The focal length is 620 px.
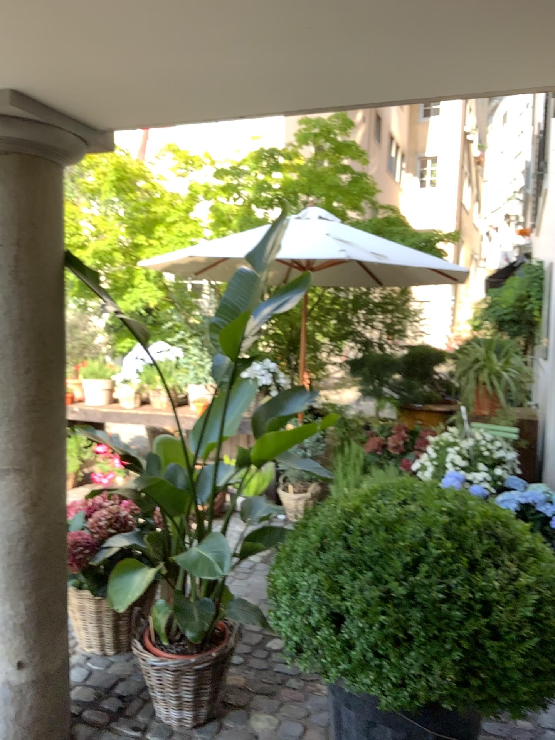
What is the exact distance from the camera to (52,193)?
81.3 inches

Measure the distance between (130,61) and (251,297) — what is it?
40.8 inches

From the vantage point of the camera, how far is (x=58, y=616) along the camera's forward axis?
2.13m

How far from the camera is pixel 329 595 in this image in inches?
69.1

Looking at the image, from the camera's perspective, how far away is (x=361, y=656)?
5.59 feet

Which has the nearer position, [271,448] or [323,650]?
[323,650]

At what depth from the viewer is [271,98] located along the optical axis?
1.73 metres

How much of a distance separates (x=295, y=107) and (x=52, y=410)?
1.24 metres

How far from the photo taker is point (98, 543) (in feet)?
8.43

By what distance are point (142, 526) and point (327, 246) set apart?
1978mm

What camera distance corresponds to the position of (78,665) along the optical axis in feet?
8.81

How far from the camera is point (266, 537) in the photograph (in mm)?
2254

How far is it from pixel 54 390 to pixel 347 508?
104 cm

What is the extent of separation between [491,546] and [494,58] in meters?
1.30

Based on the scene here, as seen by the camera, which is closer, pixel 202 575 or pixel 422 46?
pixel 422 46

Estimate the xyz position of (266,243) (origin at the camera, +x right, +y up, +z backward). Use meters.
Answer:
(-0.05, 0.46, -2.29)

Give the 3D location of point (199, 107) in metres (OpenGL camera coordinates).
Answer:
(-0.23, 0.77, -1.82)

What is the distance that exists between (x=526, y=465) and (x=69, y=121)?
384cm

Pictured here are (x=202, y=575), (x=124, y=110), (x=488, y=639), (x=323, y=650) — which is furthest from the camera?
(x=202, y=575)

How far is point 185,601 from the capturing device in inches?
88.3

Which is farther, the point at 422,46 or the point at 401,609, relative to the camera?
the point at 401,609

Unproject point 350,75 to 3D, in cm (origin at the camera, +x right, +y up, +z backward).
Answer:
(18, 75, -159)

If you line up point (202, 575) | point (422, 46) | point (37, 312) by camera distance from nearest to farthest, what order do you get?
point (422, 46)
point (37, 312)
point (202, 575)
